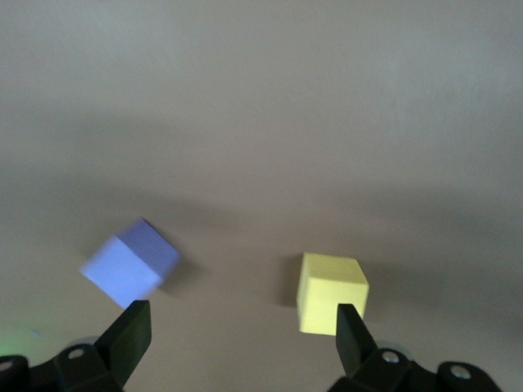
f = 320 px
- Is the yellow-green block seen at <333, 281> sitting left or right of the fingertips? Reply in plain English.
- Horizontally, the yellow-green block seen at <333, 281> is offset from the gripper to the right.
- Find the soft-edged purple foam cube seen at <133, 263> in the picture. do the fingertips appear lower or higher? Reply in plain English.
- In the picture, the fingertips appear lower than the soft-edged purple foam cube seen at <133, 263>.
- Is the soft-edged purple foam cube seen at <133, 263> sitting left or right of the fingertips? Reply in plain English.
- Horizontally, the soft-edged purple foam cube seen at <133, 263> is offset from the gripper to the left.
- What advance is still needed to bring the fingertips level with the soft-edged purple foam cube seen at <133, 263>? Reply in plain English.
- The fingertips would come level with the soft-edged purple foam cube seen at <133, 263> after a forward move of 14.9 centimetres.
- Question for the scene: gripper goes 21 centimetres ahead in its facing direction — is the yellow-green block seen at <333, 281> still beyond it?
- no
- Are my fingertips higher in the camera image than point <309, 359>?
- Yes.
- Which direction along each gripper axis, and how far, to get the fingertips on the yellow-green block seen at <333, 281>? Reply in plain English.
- The fingertips will meet the yellow-green block seen at <333, 281> after a gripper-frame move of 7.7 centimetres to the right, 3.0 centimetres down and 14.3 centimetres forward.
